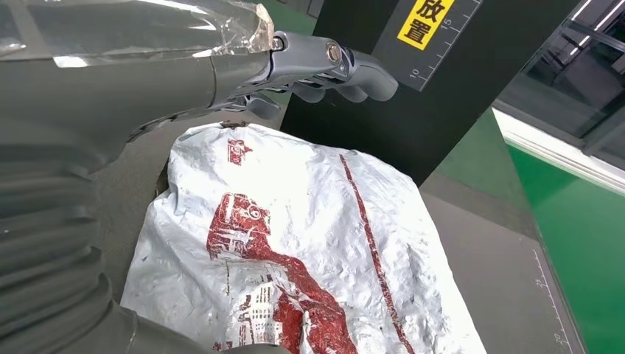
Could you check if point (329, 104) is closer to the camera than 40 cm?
Yes

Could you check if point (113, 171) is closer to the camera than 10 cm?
No

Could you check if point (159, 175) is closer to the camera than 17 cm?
No

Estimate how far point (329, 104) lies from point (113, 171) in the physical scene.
It's about 7 in.

